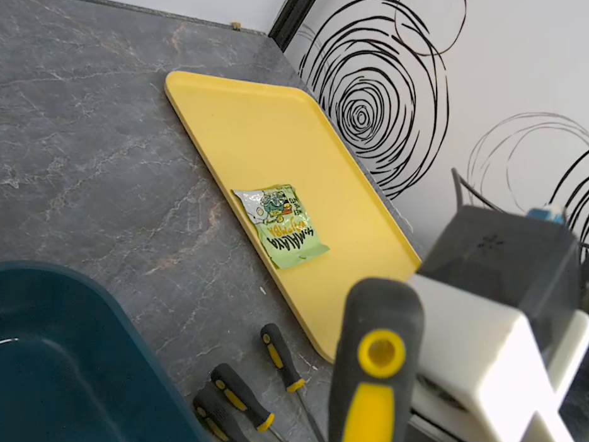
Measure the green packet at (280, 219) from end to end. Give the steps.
Real span ~ 9.3 cm
Endpoints: (265, 190), (304, 263)
Span in pixels = sqrt((304 - 265)**2 + (263 - 190)**2) = 83 px
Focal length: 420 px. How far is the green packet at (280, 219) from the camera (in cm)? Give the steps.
Distance from the camera = focal length * real span / span in pixels = 420 * 9.3 / 83 = 47.1 cm
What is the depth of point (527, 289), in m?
0.088
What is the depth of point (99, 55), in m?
0.459
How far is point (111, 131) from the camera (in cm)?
41.5
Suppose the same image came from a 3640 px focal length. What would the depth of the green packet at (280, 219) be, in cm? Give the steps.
Distance from the camera = focal length * real span / span in pixels = 3640 * 9.3 / 83 = 407.9 cm
